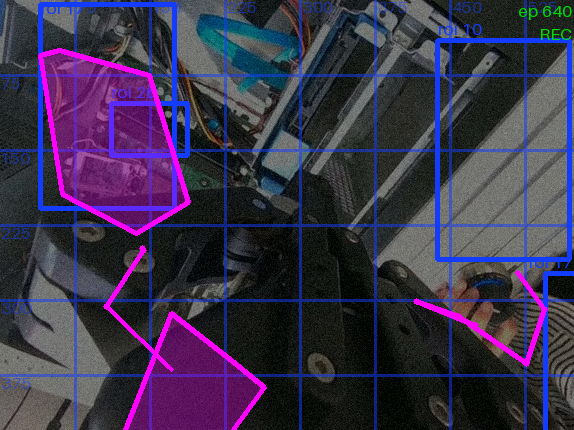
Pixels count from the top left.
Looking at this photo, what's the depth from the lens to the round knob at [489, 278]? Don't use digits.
forty-three centimetres
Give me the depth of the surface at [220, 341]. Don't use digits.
seven centimetres
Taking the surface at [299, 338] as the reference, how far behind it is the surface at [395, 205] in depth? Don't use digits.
fifteen centimetres
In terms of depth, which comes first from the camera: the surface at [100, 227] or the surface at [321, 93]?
the surface at [100, 227]
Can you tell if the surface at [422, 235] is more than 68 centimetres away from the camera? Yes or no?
no
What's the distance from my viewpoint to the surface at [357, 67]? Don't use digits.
twenty centimetres
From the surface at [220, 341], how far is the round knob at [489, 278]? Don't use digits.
forty-five centimetres
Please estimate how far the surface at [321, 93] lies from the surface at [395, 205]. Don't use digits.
eight centimetres
